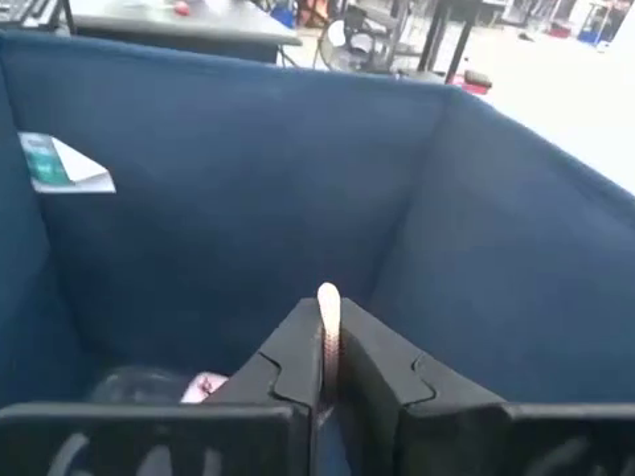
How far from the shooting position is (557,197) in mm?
208

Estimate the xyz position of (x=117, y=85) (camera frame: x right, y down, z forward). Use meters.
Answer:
(-0.103, -0.079, 0.213)

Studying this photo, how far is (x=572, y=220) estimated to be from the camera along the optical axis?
0.659ft

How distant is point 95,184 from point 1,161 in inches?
1.79

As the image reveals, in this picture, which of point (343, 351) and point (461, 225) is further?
point (461, 225)

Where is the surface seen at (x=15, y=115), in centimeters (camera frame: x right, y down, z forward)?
(-15.6, -6.3, 20.9)

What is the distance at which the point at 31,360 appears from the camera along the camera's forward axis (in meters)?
0.23

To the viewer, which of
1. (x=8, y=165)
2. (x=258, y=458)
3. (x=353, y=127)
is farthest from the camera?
(x=353, y=127)

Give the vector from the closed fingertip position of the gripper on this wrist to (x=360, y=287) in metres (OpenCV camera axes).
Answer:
(0.029, 0.017, 0.207)

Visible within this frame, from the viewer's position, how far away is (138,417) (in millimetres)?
34

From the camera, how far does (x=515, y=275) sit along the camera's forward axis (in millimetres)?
220

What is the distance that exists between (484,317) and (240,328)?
170mm

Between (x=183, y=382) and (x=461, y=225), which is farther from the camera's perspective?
(x=183, y=382)

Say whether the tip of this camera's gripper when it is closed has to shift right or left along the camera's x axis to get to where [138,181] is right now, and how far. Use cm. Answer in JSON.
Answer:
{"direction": "left", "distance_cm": 10.5}

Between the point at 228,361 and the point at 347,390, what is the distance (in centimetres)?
26.5

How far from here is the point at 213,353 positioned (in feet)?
1.07

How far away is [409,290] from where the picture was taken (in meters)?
0.29

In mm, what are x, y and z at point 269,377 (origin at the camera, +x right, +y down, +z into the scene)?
(-7, 21, 65)

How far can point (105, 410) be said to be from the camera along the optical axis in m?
0.03

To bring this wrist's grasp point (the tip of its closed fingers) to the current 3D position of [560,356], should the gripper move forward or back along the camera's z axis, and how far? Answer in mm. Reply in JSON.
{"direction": "forward", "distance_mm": 83}

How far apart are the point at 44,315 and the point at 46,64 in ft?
0.47

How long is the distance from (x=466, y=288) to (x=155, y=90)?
0.655ft

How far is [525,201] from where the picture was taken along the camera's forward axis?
0.22 metres

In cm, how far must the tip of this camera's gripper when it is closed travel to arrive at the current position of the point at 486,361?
15.2

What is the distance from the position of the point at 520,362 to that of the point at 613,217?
76 mm

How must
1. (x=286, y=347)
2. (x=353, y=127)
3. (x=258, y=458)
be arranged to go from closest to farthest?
(x=258, y=458) → (x=286, y=347) → (x=353, y=127)
